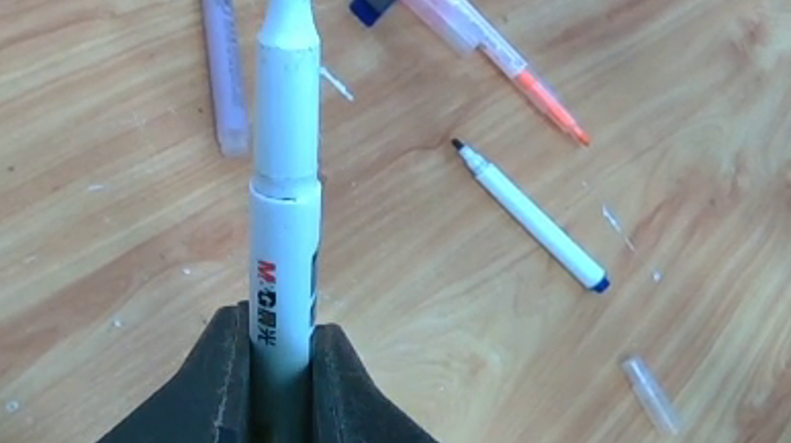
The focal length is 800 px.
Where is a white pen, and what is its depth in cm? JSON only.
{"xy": [495, 182], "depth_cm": 32.3}
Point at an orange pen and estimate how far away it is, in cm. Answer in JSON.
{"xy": [495, 45], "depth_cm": 35.1}
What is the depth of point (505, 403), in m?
0.296
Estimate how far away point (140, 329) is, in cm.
25.1
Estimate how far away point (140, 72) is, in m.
0.283
